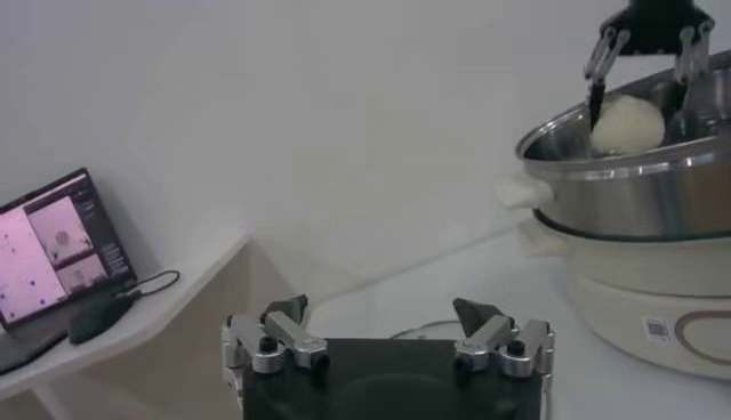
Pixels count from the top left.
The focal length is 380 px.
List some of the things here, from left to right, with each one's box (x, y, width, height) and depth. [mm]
laptop: [0, 168, 136, 206]; 809 mm
black computer mouse: [69, 293, 69, 52]; 541 mm

